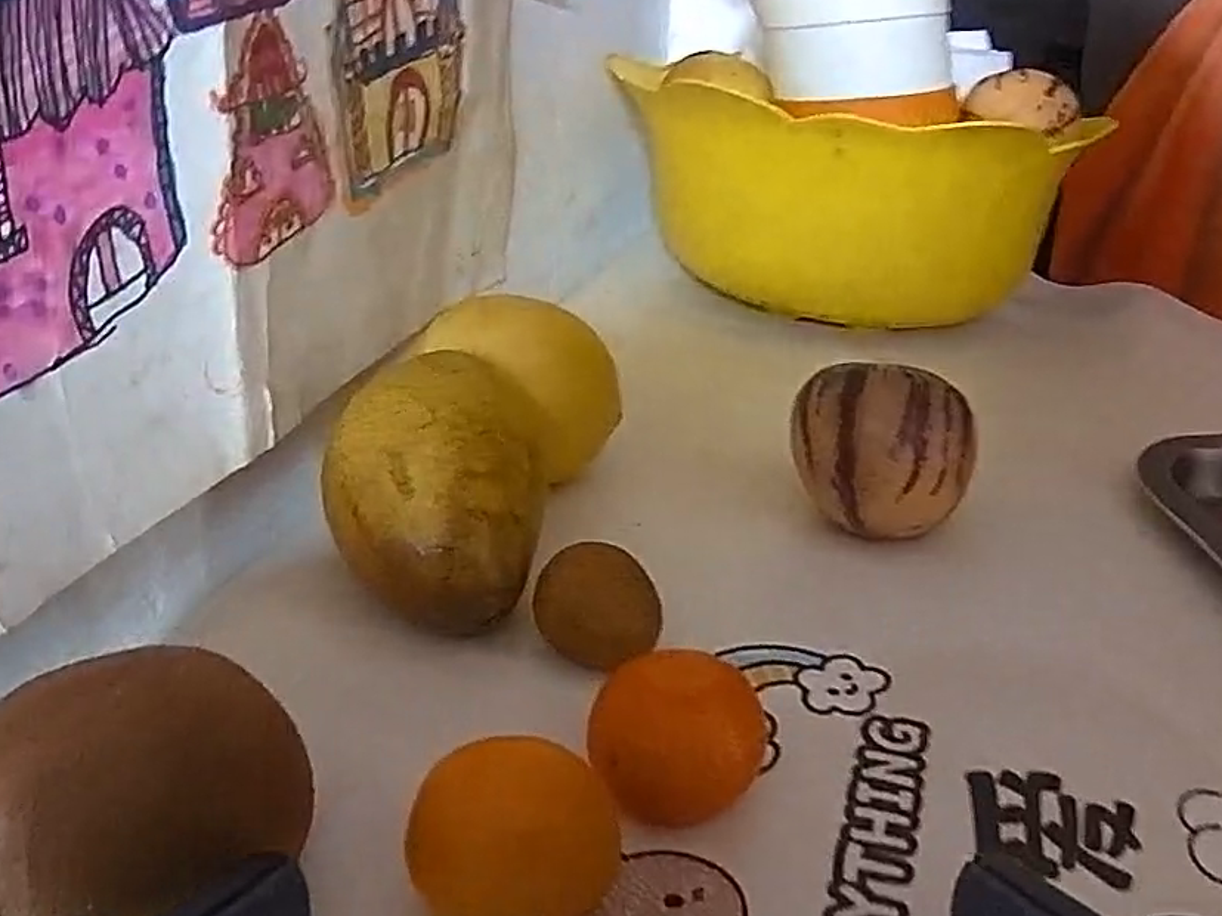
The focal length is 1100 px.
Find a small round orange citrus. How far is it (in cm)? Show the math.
Location: (511, 836)
Edges: (404, 841), (622, 841)
Apparent size = 622 - 404 = 218 px
Actual size ~ 3.5 cm
Distance from the camera = focal length * actual size / apparent size = 1100 * 3.5 / 218 = 17.7 cm
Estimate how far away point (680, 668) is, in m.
0.20
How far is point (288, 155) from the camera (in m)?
0.23
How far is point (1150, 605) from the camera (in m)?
0.27
